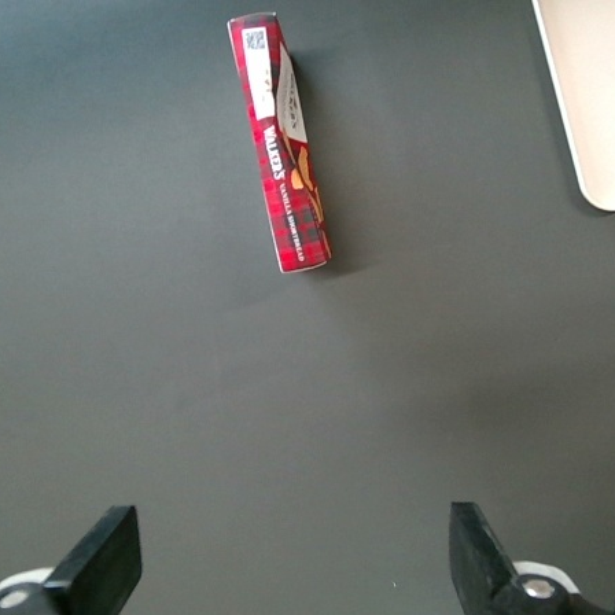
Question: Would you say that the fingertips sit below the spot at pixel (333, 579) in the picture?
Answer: No.

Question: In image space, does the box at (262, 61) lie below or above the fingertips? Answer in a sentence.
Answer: The box at (262, 61) appears above the fingertips in the 2D image.

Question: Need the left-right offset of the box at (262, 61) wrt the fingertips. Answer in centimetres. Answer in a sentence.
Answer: Lining my fingers up with the box at (262, 61) takes a sideways move of 4.1 centimetres to the left.

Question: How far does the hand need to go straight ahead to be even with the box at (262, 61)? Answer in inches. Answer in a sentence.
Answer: The fingertips would draw even with the box at (262, 61) after a forward move of 12.6 inches.

